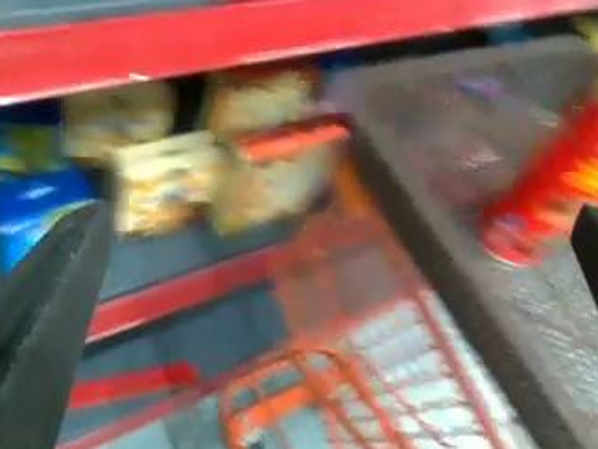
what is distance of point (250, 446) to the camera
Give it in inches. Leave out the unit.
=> 41.1
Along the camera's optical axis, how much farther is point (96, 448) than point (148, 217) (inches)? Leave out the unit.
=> 11.0
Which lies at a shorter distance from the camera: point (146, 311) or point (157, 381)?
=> point (146, 311)
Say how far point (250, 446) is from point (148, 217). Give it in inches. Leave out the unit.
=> 20.2
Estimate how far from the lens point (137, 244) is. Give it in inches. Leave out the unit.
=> 29.3
